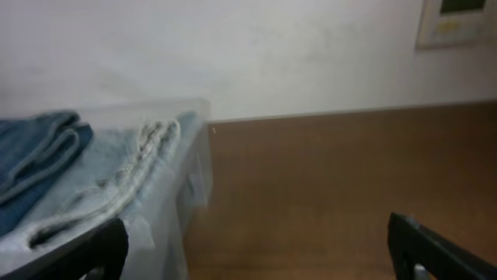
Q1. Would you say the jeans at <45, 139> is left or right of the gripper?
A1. left

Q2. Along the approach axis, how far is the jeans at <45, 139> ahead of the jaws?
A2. 218 mm

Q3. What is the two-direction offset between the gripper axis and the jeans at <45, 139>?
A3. 260 mm to the left / 63 mm down

